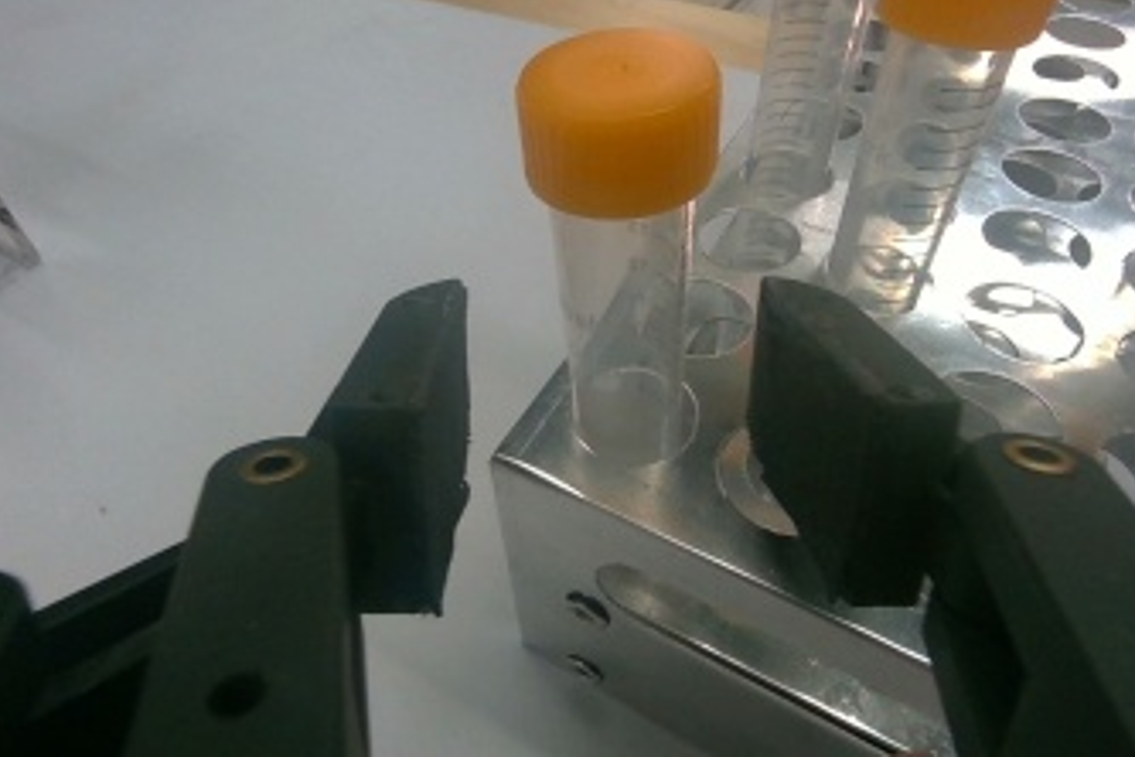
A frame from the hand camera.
In camera coordinates, the orange cap at 615,93 has a depth of three inches.
